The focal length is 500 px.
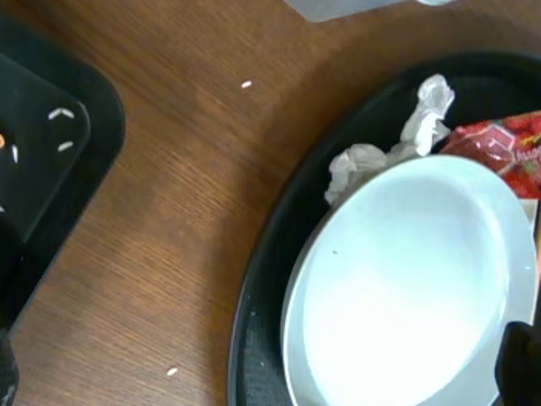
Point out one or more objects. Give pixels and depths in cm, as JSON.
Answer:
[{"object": "table", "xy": [247, 85], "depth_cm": 26.0}]

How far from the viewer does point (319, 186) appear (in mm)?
277

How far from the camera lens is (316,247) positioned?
0.264 meters

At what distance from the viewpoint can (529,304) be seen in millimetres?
335

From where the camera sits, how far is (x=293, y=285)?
260 millimetres

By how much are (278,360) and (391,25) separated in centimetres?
20.7

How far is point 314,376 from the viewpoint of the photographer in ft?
0.953

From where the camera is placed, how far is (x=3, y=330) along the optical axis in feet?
0.674

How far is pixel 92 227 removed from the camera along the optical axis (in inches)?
9.30

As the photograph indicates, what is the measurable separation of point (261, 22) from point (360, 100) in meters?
0.074

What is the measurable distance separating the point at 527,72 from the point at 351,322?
202mm

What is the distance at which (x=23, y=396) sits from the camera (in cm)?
23.3

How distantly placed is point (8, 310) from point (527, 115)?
12.30 inches

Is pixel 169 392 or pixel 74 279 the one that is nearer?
pixel 74 279

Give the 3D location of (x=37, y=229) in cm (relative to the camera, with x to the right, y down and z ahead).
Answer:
(-10.4, 1.2, 22.1)

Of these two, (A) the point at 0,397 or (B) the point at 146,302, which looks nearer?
(A) the point at 0,397

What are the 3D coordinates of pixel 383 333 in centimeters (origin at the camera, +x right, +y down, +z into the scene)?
(6.9, 7.9, 30.9)

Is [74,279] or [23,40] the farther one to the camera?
[74,279]
